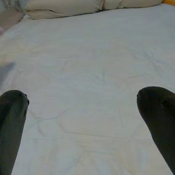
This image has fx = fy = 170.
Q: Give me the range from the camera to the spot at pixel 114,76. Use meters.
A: 0.430 meters or so.
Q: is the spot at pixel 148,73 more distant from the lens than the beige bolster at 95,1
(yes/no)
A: no
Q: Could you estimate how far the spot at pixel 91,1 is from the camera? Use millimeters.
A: That's 1018 millimeters.
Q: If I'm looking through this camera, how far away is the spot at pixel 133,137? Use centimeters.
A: The spot at pixel 133,137 sits about 27.3 centimeters away.
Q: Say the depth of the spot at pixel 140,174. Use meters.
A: It's roughly 0.225 meters from the lens.
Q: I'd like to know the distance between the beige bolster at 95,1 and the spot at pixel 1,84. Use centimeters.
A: I get 82.5 centimeters.
